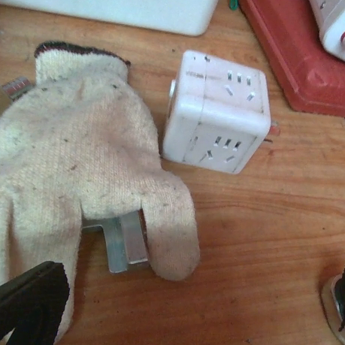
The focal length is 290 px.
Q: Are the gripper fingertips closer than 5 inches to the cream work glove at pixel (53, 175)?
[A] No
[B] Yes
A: B
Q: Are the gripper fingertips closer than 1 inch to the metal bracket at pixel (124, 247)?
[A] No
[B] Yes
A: A
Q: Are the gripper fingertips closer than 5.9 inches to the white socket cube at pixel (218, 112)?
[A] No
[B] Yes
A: B
